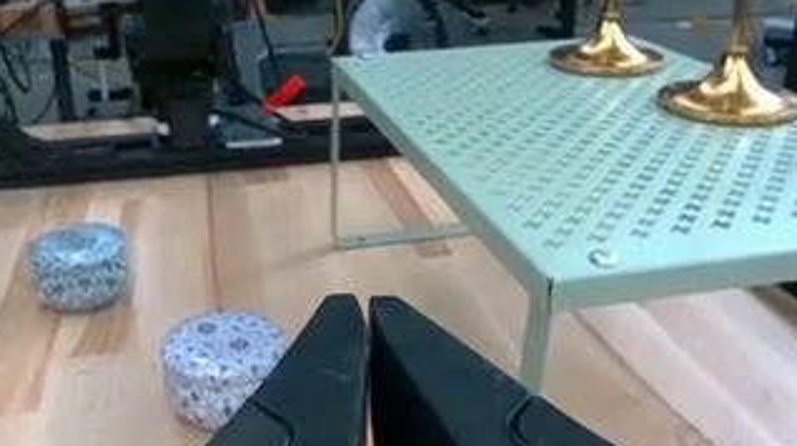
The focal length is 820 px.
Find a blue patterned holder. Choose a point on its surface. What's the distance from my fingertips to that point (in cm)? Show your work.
Where the fingertips would meet: at (382, 341), depth ≈ 10.9 cm
Blue patterned holder: at (81, 254), depth ≈ 50.8 cm
Forward = object depth - fingertip depth = 50.8 - 10.9 = 39.9 cm
Right of the fingertips ≈ -14.8 cm
Down from the fingertips ≈ 1.4 cm
Straight-line distance = √(forward² + right² + down²) = √(39.9² + (-14.8)² + 1.4²) = 42.6 cm
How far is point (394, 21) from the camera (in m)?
3.533
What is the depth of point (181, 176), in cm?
73.6
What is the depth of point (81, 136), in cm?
78.7
